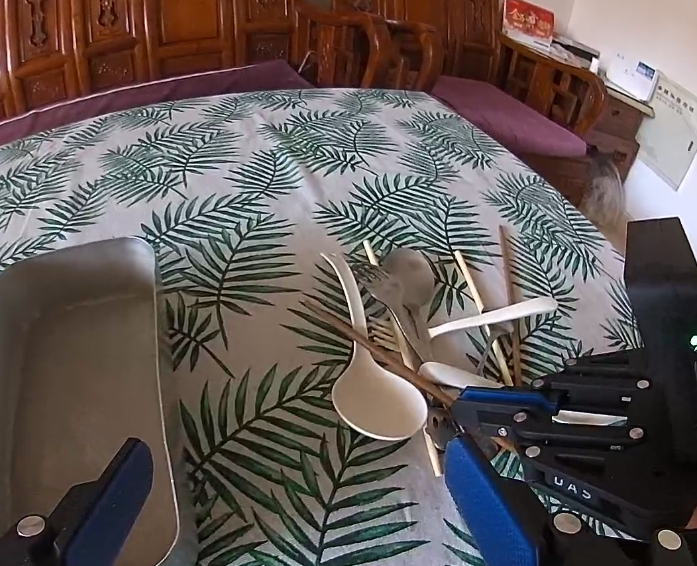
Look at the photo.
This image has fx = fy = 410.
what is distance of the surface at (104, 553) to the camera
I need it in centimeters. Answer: Its depth is about 6.6 cm.
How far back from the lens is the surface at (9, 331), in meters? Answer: I'd estimate 0.202 m.
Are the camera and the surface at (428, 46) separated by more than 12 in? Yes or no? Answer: Yes.
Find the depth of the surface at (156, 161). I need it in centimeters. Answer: 41.8 cm or so.
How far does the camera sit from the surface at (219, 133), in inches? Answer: It's roughly 19.1 in from the lens.
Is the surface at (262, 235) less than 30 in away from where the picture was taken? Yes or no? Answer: Yes.
